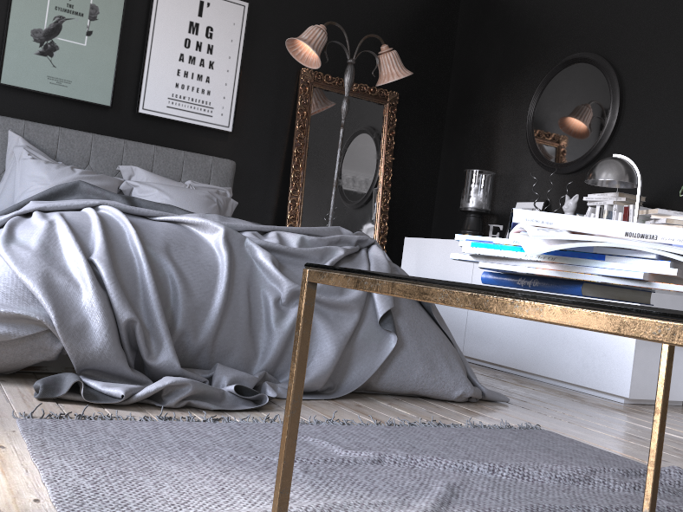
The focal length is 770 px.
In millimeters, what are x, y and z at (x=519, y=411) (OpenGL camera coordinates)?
(842, -734, -3661)

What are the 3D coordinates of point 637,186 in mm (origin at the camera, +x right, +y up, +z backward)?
(1825, 428, -4770)

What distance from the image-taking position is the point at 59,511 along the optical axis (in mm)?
1541

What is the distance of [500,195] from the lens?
6.45 metres

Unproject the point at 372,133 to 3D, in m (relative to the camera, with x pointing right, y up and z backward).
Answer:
(0.27, 1.08, -6.78)

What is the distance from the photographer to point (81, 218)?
3.17 meters

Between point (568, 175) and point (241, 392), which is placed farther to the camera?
point (568, 175)

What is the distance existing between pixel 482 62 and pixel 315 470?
17.9 feet

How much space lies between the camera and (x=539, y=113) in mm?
6118

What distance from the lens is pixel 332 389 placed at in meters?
3.40

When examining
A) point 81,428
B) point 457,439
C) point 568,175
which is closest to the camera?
point 81,428

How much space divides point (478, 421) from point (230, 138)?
3687mm

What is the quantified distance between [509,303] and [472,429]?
213cm

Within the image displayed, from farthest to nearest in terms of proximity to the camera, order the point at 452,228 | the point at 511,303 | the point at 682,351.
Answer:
the point at 452,228, the point at 682,351, the point at 511,303

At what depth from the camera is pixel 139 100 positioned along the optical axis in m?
5.75

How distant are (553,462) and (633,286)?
1.67 metres

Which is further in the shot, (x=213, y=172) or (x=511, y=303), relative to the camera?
(x=213, y=172)

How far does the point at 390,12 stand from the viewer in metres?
6.88

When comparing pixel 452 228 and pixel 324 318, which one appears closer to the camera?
pixel 324 318

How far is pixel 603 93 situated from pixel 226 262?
3520 millimetres

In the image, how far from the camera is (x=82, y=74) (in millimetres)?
5543

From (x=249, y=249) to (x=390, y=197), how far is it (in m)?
3.53

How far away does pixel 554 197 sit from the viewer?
592cm
